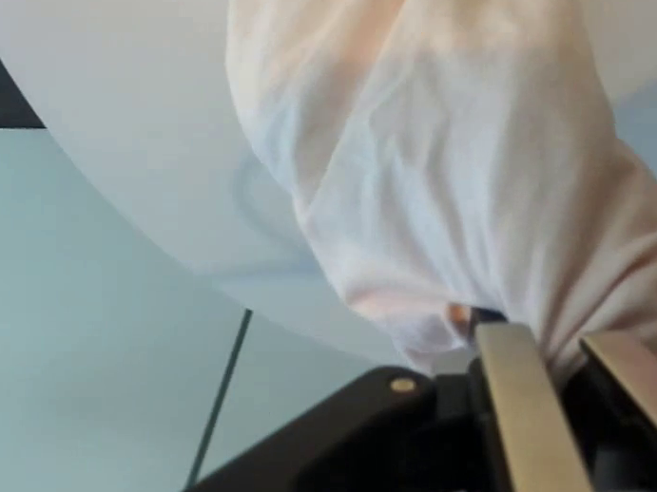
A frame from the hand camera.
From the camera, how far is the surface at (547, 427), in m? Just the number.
0.097
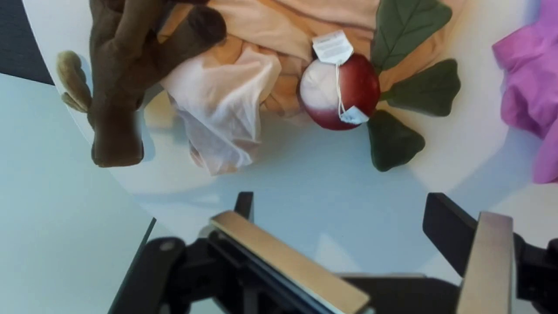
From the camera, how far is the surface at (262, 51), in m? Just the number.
0.302
